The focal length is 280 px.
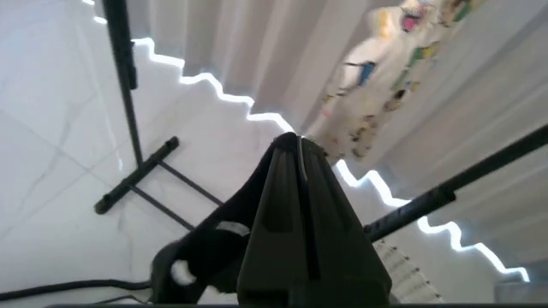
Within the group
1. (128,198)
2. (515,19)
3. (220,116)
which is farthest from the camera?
(220,116)

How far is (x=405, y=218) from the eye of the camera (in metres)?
0.537

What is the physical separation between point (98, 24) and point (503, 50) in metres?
1.708

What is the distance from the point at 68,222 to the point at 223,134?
0.654 meters

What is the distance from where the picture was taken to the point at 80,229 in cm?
90.9

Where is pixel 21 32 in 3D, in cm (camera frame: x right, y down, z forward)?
(-113.2, -55.0, 125.6)

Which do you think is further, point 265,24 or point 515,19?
point 265,24

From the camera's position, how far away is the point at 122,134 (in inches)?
44.20

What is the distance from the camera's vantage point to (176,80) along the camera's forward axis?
1338 millimetres

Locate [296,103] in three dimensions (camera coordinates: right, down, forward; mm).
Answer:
(134, -255, 1409)

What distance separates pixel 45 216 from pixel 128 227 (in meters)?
0.258

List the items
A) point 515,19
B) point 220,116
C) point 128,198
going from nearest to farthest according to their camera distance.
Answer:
point 515,19
point 128,198
point 220,116

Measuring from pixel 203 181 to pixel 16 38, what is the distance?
1.076 m

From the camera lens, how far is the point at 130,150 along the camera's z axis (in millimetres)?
1099

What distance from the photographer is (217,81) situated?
4.592 feet

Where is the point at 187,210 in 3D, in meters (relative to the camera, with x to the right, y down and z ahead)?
(-0.310, 0.217, 1.045)

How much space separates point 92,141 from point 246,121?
0.642 metres

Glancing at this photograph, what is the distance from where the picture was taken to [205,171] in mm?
1144

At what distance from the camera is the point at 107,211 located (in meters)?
0.960

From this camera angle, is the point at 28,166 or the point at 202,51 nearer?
the point at 28,166

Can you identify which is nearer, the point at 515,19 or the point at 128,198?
the point at 515,19

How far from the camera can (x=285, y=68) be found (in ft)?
4.231

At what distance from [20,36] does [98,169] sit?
79.8 centimetres
